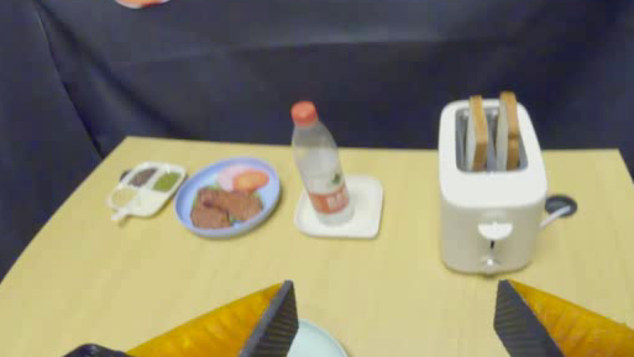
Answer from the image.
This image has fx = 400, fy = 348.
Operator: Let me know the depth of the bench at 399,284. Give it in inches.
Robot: It's roughly 20.3 in from the lens.
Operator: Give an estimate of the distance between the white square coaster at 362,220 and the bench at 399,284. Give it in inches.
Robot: Around 5.6 in.
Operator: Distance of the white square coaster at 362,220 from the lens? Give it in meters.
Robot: I'd estimate 0.618 m.
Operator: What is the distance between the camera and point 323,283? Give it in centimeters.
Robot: It's 54.6 cm away.
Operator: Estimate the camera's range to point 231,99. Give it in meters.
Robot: The camera is 0.907 m from point 231,99.
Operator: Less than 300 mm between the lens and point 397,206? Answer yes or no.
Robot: no
